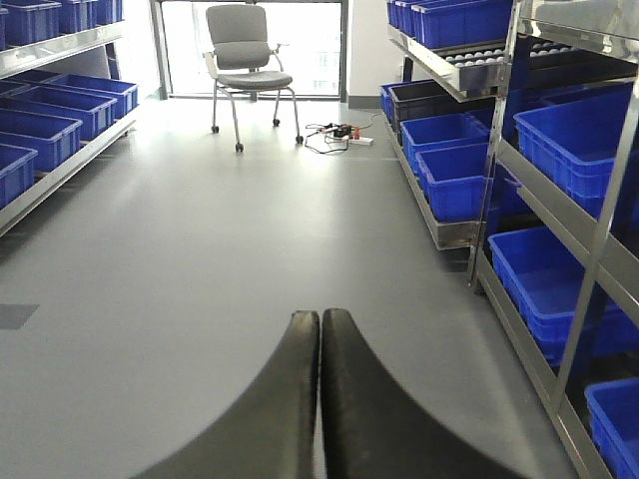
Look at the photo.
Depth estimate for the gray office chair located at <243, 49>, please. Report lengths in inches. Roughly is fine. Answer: 137 inches
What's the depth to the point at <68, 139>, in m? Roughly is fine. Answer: 2.39 meters
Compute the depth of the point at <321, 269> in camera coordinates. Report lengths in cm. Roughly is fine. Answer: 194 centimeters
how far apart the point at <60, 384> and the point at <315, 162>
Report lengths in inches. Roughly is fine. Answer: 78 inches
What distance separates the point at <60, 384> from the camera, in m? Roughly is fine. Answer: 1.40 meters
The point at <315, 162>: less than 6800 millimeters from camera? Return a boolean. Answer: True
